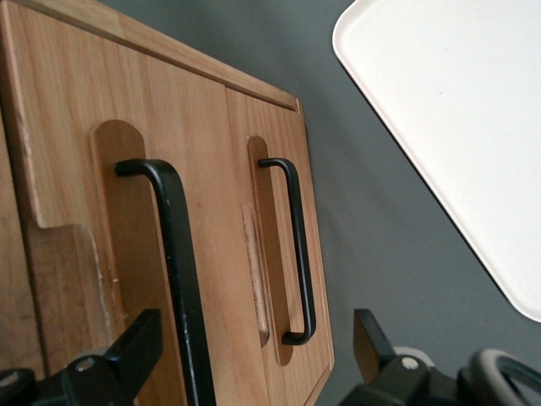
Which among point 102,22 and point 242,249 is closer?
point 102,22

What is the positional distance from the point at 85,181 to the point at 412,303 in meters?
0.353

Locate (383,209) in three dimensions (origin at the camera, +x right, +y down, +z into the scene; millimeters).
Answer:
(125, 7, 373)

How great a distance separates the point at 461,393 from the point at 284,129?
0.296m

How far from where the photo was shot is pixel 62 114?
140 millimetres

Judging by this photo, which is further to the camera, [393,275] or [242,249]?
[393,275]

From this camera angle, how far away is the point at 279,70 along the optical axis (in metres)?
0.412

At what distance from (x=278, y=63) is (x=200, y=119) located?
0.744ft

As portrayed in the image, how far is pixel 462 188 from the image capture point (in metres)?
0.332

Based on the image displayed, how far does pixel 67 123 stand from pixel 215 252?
12.1cm

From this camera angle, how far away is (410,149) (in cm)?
35.0

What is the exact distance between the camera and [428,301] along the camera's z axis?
36.2 centimetres

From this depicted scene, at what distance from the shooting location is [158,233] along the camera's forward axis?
0.175 m

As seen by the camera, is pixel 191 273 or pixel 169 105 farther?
pixel 169 105

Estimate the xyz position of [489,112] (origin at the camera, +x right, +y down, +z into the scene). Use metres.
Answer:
(0.209, -0.089, 0.315)

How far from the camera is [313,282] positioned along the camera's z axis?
0.381 metres

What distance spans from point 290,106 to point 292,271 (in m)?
0.187

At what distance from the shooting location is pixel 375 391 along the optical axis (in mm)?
78

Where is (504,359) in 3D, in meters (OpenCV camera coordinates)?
(0.071, 0.048, 0.099)

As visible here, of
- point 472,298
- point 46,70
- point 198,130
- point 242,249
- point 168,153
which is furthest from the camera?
point 472,298

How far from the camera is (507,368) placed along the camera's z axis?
0.097 meters

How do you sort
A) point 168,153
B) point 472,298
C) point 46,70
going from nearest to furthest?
point 46,70 → point 168,153 → point 472,298

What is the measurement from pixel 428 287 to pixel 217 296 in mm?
252
